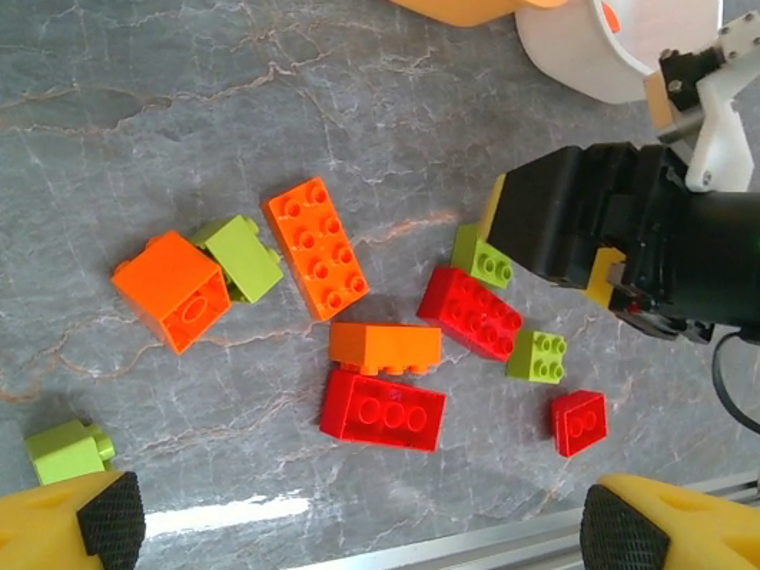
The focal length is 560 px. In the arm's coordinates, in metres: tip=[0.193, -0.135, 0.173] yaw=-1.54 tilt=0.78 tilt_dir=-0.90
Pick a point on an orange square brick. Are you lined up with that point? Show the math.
Orange square brick: pixel (172, 282)
Going straight down, the gripper lands at: (112, 376)
Gap right in the image: about 0.017 m
Gap up in the image: about 0.036 m
Image right, in the arm's axes = (cos(yaw), sin(yaw)) = (cos(-1.54), sin(-1.54)) = (0.031, -1.000)
Image up, in the arm's axes = (-sin(yaw), cos(yaw)) = (1.000, 0.031)
Move = gap right * image right + gap up * image up = 0.017 * (0.031, -1.000) + 0.036 * (1.000, 0.031) = (0.037, -0.016) m
Goal = tip + move = (0.193, -0.135) + (0.037, -0.016) = (0.230, -0.151) m
Length of the move = sqrt(0.037^2 + (-0.016)^2) = 0.040 m
Lined up (within 0.02 m)? 0.040 >= 0.02, so no
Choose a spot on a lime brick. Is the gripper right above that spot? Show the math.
Lime brick: pixel (70, 450)
Going straight down, the gripper lands at: (112, 376)
Gap right in the image: about -0.021 m
Gap up in the image: about -0.019 m
Image right, in the arm's axes = (cos(yaw), sin(yaw)) = (cos(-1.54), sin(-1.54)) = (0.031, -1.000)
Image up, in the arm's axes = (-sin(yaw), cos(yaw)) = (1.000, 0.031)
Move = gap right * image right + gap up * image up = -0.021 * (0.031, -1.000) + (-0.019) * (1.000, 0.031) = (-0.020, 0.020) m
Goal = tip + move = (0.193, -0.135) + (-0.020, 0.020) = (0.173, -0.115) m
Length of the move = sqrt((-0.020)^2 + 0.020^2) = 0.028 m
Lined up (within 0.02 m)? 0.028 >= 0.02, so no
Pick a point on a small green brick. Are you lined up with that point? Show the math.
Small green brick: pixel (536, 361)
Going straight down, the gripper lands at: (112, 376)
Gap right in the image: about 0.247 m
Gap up in the image: about -0.017 m (as if seen from straight overhead; perspective puts the point's pixel above the landing spot)
Image right, in the arm's axes = (cos(yaw), sin(yaw)) = (cos(-1.54), sin(-1.54)) = (0.031, -1.000)
Image up, in the arm's axes = (-sin(yaw), cos(yaw)) = (1.000, 0.031)
Move = gap right * image right + gap up * image up = 0.247 * (0.031, -1.000) + (-0.017) * (1.000, 0.031) = (-0.009, -0.248) m
Goal = tip + move = (0.193, -0.135) + (-0.009, -0.248) = (0.184, -0.383) m
Length of the move = sqrt((-0.009)^2 + (-0.248)^2) = 0.248 m
Lined up (within 0.02 m)? 0.248 >= 0.02, so no
